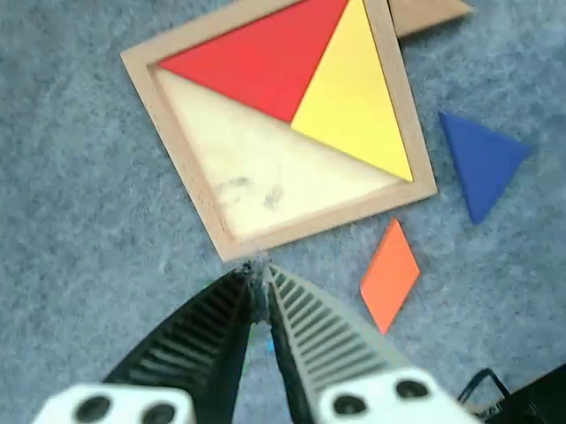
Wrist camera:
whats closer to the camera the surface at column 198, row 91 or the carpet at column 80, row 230 the surface at column 198, row 91
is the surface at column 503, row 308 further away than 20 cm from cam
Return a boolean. true
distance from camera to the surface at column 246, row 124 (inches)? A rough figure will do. roughly 8 in
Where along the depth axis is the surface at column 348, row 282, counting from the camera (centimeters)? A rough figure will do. roughly 24 cm
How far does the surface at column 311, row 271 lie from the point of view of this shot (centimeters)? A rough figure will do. roughly 23 cm
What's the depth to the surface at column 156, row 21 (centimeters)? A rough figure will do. roughly 19 cm
